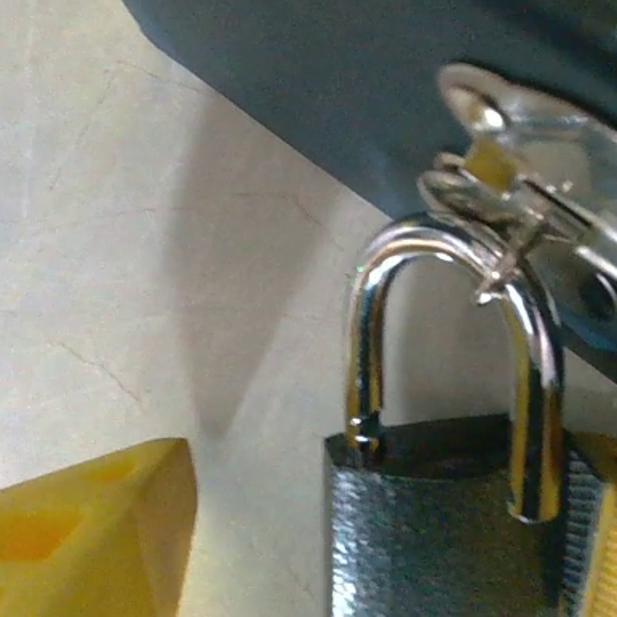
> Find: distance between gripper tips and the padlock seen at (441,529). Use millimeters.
Approximately 19 mm
